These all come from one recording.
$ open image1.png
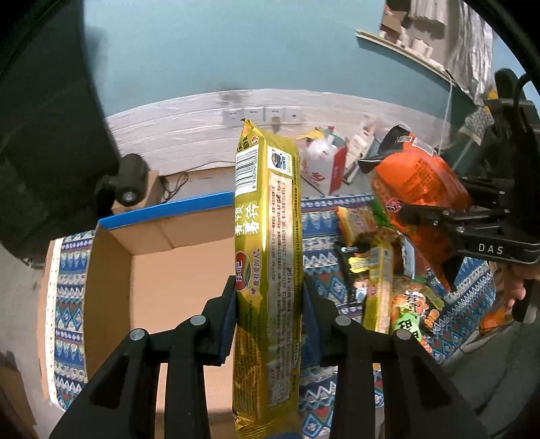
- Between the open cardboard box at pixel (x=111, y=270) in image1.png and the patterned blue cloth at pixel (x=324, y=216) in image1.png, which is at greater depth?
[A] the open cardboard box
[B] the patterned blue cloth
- B
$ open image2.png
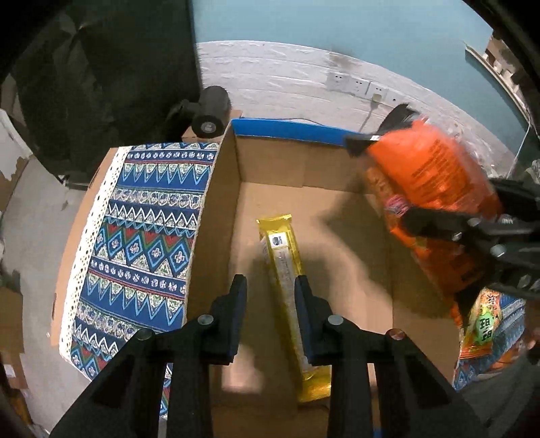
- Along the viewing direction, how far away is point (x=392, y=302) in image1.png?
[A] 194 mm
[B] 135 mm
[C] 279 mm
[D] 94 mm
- C
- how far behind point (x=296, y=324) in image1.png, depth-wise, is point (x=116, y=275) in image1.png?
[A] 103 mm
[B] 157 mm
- B
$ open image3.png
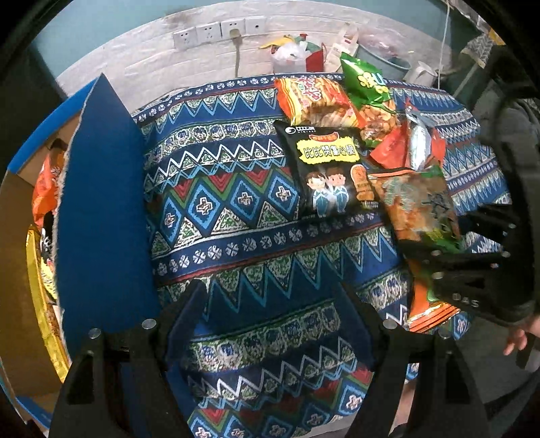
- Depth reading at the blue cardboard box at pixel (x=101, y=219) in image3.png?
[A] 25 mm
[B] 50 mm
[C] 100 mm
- C
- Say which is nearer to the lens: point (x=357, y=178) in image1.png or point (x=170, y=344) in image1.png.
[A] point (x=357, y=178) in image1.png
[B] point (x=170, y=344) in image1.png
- B
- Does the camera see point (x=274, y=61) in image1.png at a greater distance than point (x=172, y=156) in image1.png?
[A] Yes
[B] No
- B
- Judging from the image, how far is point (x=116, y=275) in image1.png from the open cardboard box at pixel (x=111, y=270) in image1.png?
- 15 mm
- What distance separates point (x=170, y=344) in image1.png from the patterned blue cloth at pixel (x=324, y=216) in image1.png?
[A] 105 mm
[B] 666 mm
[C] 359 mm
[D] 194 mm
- C
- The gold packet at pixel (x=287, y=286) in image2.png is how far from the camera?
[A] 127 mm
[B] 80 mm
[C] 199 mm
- C
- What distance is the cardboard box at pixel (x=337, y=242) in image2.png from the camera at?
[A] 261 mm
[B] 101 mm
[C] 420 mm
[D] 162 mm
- A
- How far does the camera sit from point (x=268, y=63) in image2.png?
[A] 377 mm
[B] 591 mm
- B
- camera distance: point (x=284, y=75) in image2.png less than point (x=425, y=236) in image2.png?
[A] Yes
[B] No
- B
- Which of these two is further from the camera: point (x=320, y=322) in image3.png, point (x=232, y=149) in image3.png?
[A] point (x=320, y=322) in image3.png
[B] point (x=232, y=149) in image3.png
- B
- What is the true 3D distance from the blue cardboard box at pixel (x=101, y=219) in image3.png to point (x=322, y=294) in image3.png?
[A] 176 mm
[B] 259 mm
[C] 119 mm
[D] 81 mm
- A
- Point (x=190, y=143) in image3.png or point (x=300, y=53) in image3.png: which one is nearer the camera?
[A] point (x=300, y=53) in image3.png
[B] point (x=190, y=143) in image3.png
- B
